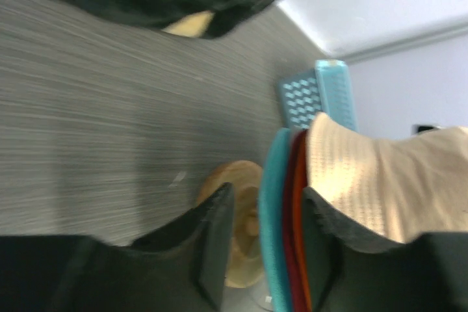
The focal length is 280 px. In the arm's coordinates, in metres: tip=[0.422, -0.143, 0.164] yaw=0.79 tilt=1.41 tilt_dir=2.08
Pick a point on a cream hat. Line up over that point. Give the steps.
Cream hat: pixel (449, 180)
Spot straight below the gripper: (104, 214)
Error right in the picture: about 0.097 m
Error up in the picture: about 0.019 m
Picture right, in the arm's axes = (cos(yaw), sin(yaw)) = (cos(0.79), sin(0.79)) = (0.704, 0.710)
Picture up, in the arm's axes = (-sin(yaw), cos(yaw)) = (-0.710, 0.704)
Move = error right * picture right + error up * picture up = 0.097 * (0.704, 0.710) + 0.019 * (-0.710, 0.704) = (0.055, 0.082) m
Target = tip + move = (0.422, -0.143) + (0.055, 0.082) = (0.477, -0.061) m
Length of the move = sqrt(0.055^2 + 0.082^2) = 0.099 m
Lined up already (within 0.02 m)? 0.099 >= 0.02, so no
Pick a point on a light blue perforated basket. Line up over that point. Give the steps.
Light blue perforated basket: pixel (315, 91)
Spot straight below the gripper: (104, 214)
Error right in the picture: about 0.254 m
Error up in the picture: about 0.236 m
Picture right, in the arm's axes = (cos(yaw), sin(yaw)) = (cos(0.79), sin(0.79)) = (0.704, 0.710)
Picture up, in the arm's axes = (-sin(yaw), cos(yaw)) = (-0.710, 0.704)
Move = error right * picture right + error up * picture up = 0.254 * (0.704, 0.710) + 0.236 * (-0.710, 0.704) = (0.011, 0.346) m
Target = tip + move = (0.422, -0.143) + (0.011, 0.346) = (0.433, 0.203) m
Length of the move = sqrt(0.011^2 + 0.346^2) = 0.346 m
Lined up already (within 0.02 m)? 0.346 >= 0.02, so no
